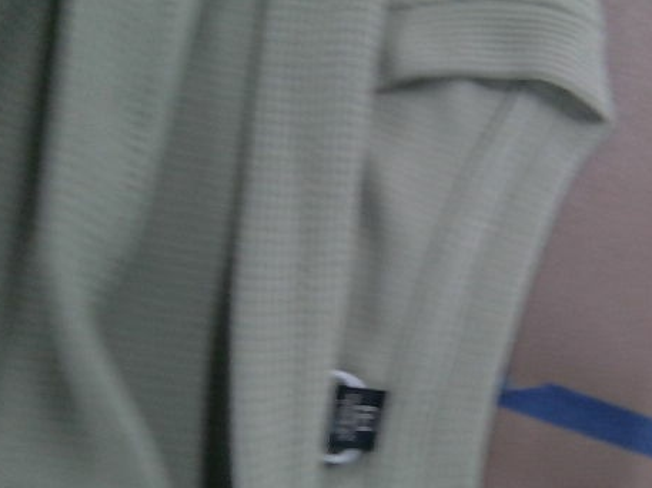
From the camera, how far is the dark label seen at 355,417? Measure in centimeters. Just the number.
15.0
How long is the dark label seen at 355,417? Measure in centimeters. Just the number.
1.4
